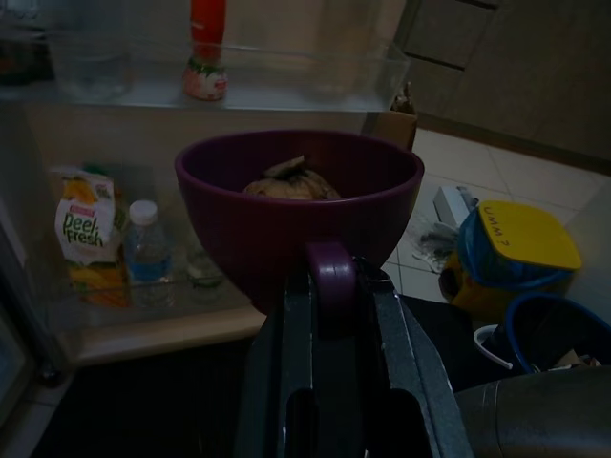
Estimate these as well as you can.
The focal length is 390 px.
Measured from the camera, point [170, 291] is 50.6 centimetres away.
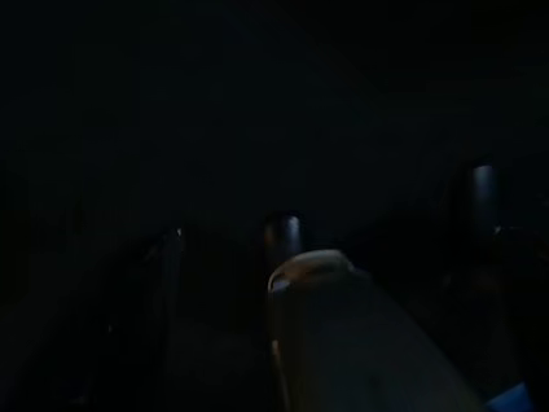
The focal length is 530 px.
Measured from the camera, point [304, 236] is 63.3 centimetres away.
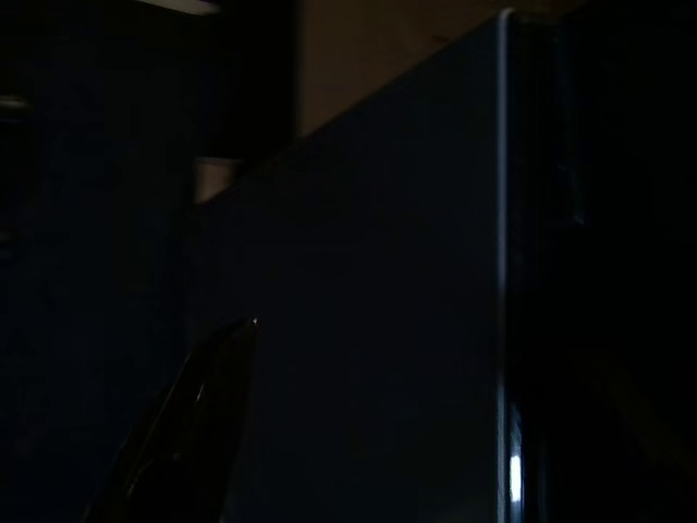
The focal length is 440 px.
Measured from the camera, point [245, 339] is 9.3 centimetres away.
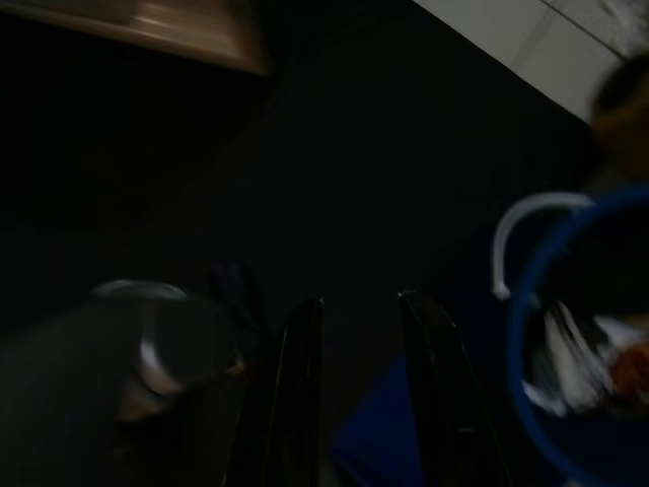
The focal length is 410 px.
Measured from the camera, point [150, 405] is 29.1 centimetres away.
